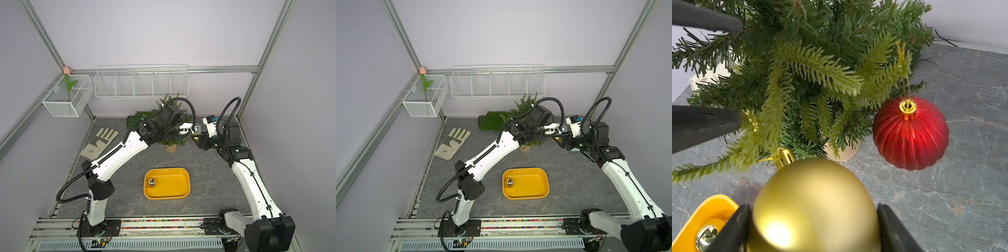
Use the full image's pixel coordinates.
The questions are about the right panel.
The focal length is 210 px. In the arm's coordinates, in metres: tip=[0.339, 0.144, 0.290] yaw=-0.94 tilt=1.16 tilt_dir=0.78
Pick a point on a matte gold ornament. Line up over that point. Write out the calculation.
Matte gold ornament: at (812, 229)
Spot straight below the gripper: (811, 219)
Gap right in the picture ≈ 0.008 m
Gap up in the picture ≈ -0.007 m
Picture right, in the arm's axes = (cos(yaw), sin(yaw)) = (cos(-0.94), sin(-0.94)) = (0.590, -0.808)
Picture up, in the arm's axes = (-sin(yaw), cos(yaw)) = (0.808, 0.590)
Move = gap right × picture right + gap up × picture up = 0.008 × (0.590, -0.808) + (-0.007) × (0.808, 0.590) = (-0.001, -0.011) m
Goal = tip + move = (0.339, 0.144) + (-0.001, -0.011) = (0.338, 0.133) m
Length of the move = √((-0.001)² + (-0.011)²) = 0.011 m
Lined up already (within 0.02 m)? 0.011 < 0.02, so yes
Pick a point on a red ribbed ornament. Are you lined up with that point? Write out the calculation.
Red ribbed ornament: at (910, 134)
Spot straight below the gripper: (811, 219)
Gap right in the picture ≈ 0.060 m
Gap up in the picture ≈ 0.057 m
Picture right, in the arm's axes = (cos(yaw), sin(yaw)) = (cos(-0.94), sin(-0.94)) = (0.590, -0.808)
Picture up, in the arm's axes = (-sin(yaw), cos(yaw)) = (0.808, 0.590)
Move = gap right × picture right + gap up × picture up = 0.060 × (0.590, -0.808) + 0.057 × (0.808, 0.590) = (0.081, -0.015) m
Goal = tip + move = (0.339, 0.144) + (0.081, -0.015) = (0.420, 0.129) m
Length of the move = √(0.081² + (-0.015)²) = 0.082 m
Lined up (within 0.02 m)? 0.082 ≥ 0.02, so no
